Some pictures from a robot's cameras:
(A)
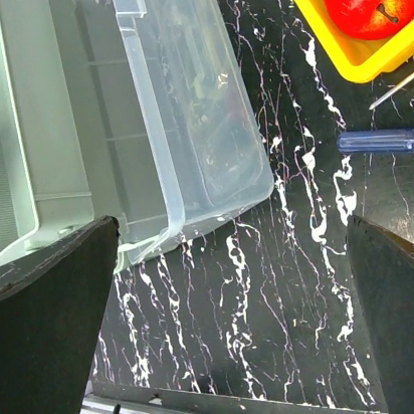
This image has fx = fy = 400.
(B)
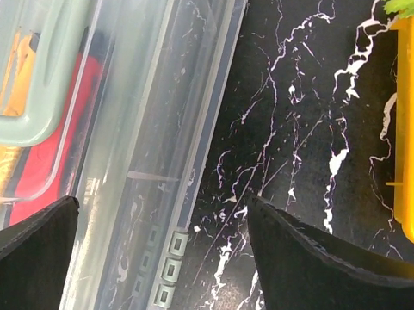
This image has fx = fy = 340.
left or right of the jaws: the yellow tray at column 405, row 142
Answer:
Aligning the TCP with the yellow tray at column 405, row 142 requires a shift to the right.
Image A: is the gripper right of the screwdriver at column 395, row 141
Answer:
No
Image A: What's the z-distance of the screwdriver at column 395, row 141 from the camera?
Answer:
The camera sees the screwdriver at column 395, row 141 at a depth of 33.0 cm.
